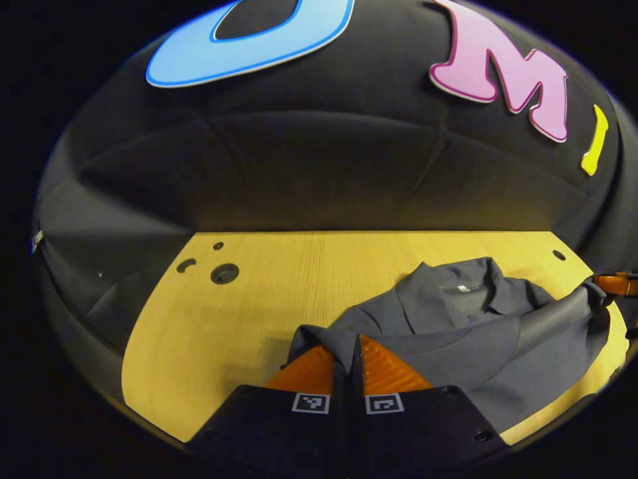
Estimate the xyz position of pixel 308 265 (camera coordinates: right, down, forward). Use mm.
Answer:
(-19, 49, 353)

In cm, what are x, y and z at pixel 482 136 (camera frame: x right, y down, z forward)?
(24.6, -18.9, 22.3)

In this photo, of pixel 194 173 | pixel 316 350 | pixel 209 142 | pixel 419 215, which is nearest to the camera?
pixel 316 350

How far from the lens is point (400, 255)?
36.4 centimetres

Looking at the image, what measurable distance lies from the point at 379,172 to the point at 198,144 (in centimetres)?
28.3

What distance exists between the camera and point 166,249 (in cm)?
41.3

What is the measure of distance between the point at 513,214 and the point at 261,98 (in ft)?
1.88

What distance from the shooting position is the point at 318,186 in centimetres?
32.9

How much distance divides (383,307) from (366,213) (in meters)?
0.20

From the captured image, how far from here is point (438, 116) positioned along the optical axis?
21.4 centimetres

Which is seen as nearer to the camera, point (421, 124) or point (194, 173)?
point (421, 124)

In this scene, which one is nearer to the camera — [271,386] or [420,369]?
[271,386]

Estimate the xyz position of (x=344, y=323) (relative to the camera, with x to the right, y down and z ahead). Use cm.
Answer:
(3.0, 12.0, 24.8)

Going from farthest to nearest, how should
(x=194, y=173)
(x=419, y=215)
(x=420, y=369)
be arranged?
(x=419, y=215)
(x=194, y=173)
(x=420, y=369)

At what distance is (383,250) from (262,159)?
0.889ft

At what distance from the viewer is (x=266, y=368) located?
0.656 feet

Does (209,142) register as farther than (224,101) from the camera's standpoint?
Yes

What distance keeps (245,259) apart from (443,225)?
40.7cm

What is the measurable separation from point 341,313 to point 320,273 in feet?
0.29

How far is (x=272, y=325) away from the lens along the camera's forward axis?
256 millimetres

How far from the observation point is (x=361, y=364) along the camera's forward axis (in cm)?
9.6

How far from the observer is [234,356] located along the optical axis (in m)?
0.21

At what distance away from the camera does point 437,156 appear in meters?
0.27
